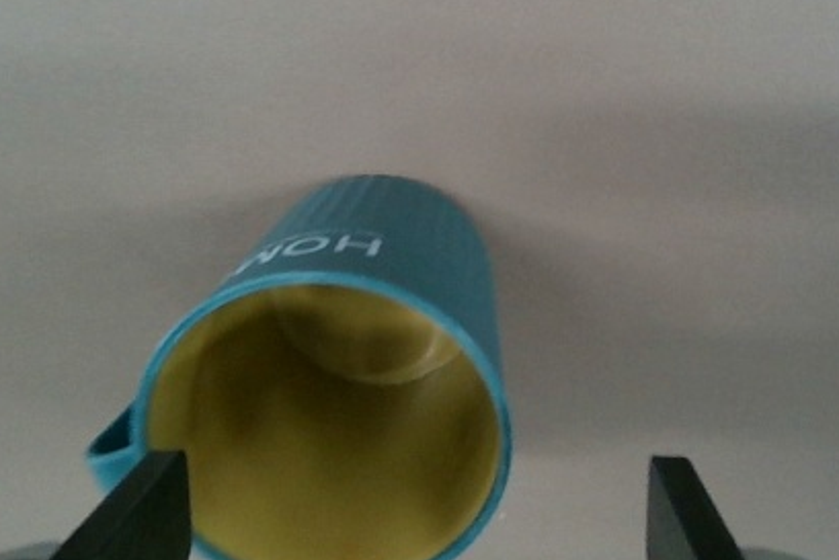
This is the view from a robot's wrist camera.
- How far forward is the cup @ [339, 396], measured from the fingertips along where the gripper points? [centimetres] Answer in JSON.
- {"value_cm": 9.6}
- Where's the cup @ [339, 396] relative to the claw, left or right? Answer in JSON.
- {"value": "left"}
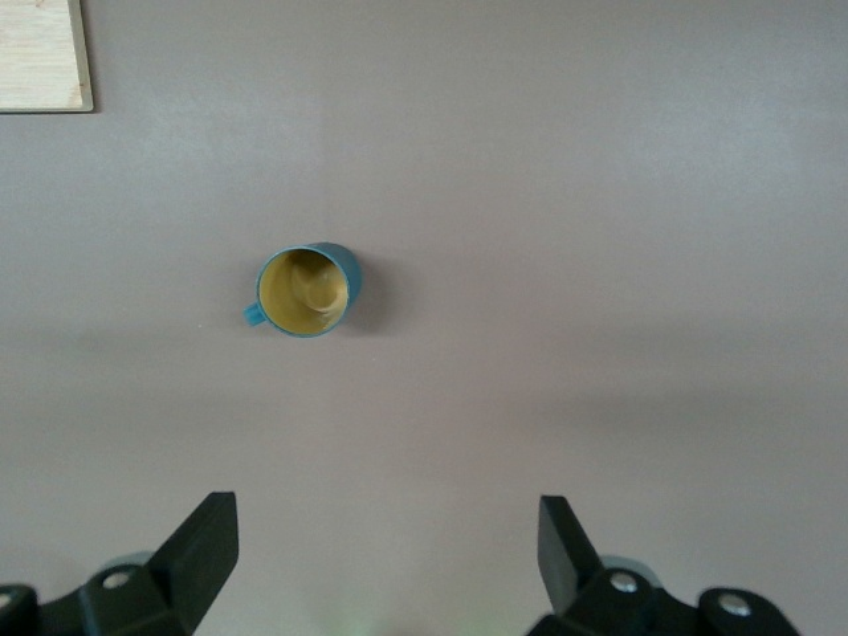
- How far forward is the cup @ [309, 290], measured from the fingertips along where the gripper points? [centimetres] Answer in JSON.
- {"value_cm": 38.8}
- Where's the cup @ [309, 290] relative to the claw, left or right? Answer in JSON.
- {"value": "left"}
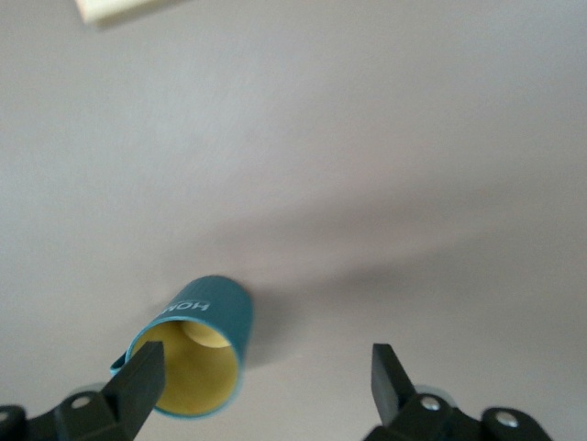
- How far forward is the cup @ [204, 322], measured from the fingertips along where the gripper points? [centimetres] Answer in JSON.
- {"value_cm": 8.8}
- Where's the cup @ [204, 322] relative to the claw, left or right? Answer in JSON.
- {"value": "left"}
